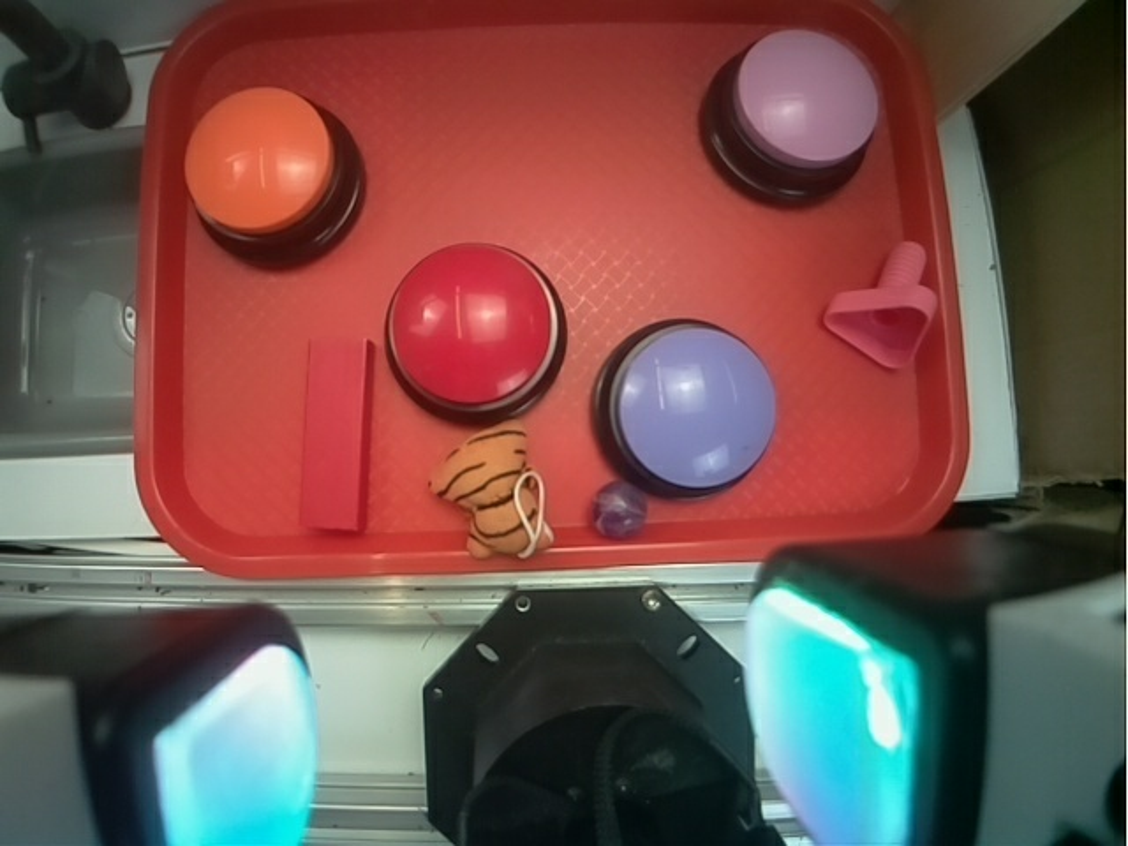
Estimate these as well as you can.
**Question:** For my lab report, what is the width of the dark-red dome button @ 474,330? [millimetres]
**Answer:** About 77 millimetres, judging by the image.

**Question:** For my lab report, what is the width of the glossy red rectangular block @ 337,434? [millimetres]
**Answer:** About 29 millimetres, judging by the image.

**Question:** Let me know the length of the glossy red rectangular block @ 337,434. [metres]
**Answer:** I'd put the glossy red rectangular block @ 337,434 at 0.088 metres.

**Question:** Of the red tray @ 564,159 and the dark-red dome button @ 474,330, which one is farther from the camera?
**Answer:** The red tray is farther.

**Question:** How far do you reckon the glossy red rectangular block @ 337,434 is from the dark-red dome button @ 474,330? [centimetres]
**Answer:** Roughly 8.2 centimetres in a straight line.

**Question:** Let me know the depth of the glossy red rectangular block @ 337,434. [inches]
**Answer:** Roughly 10.6 inches.

